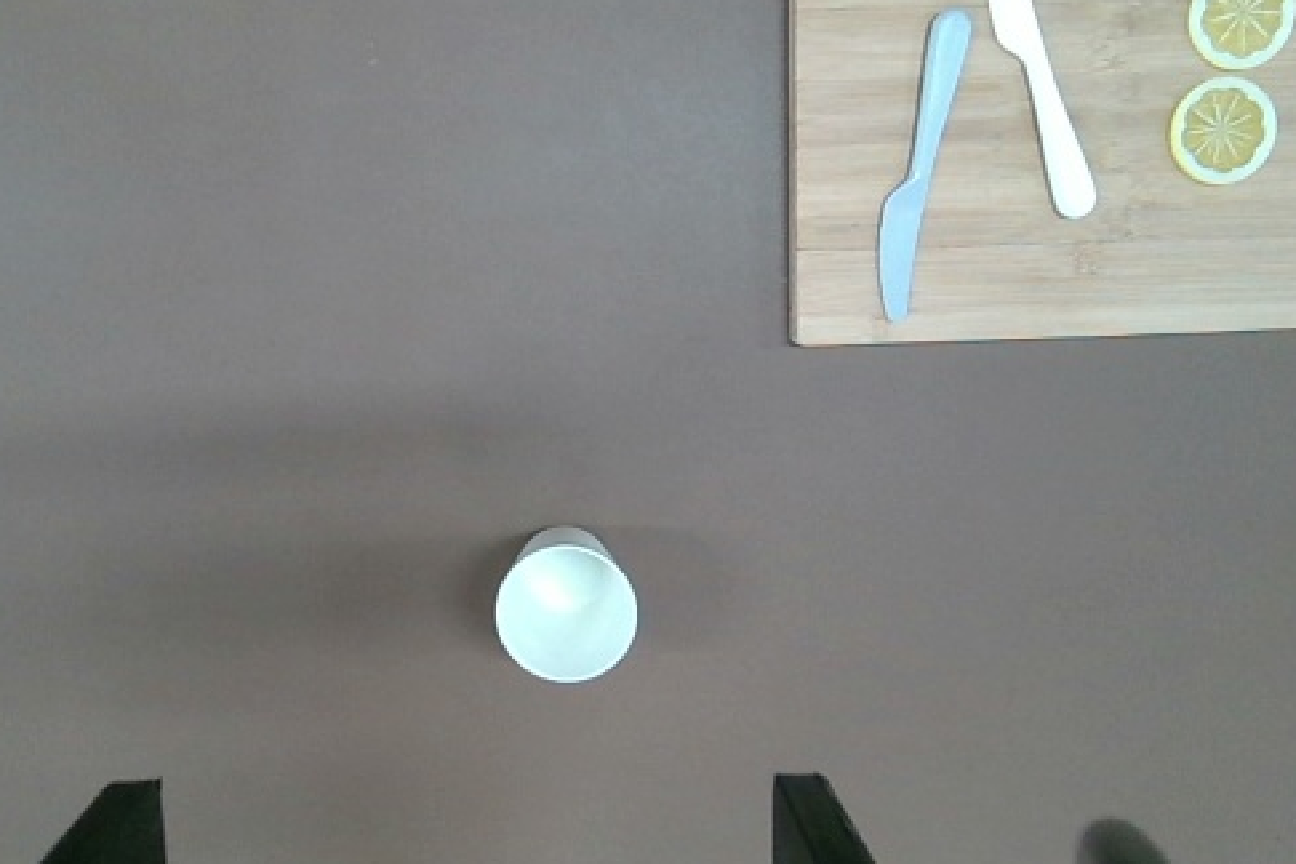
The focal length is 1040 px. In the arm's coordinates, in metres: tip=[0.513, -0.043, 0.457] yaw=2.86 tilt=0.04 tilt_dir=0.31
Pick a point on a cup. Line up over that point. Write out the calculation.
Cup: pixel (564, 601)
Spot straight below the gripper: (538, 409)
Offset right in the image ≈ 0.015 m
Offset up in the image ≈ -0.101 m
Image right, in the arm's axes = (cos(yaw), sin(yaw)) = (cos(2.86), sin(2.86)) = (-0.961, 0.278)
Image up, in the arm's axes = (-sin(yaw), cos(yaw)) = (-0.278, -0.961)
Move = offset right × image right + offset up × image up = 0.015 × (-0.961, 0.278) + (-0.101) × (-0.278, -0.961) = (0.014, 0.101) m
Target = tip + move = (0.513, -0.043) + (0.014, 0.101) = (0.527, 0.058) m
Distance to move = √(0.014² + 0.101²) = 0.102 m
Already lined up (within 0.02 m)? 0.102 ≥ 0.02, so no
